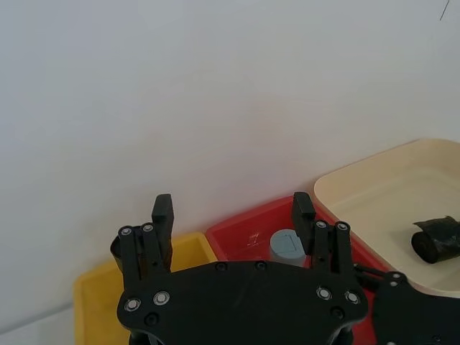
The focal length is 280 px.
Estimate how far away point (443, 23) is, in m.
0.421
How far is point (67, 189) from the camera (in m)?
0.324
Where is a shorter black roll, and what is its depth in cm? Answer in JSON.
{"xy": [435, 241], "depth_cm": 43.2}
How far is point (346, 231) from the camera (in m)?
0.144
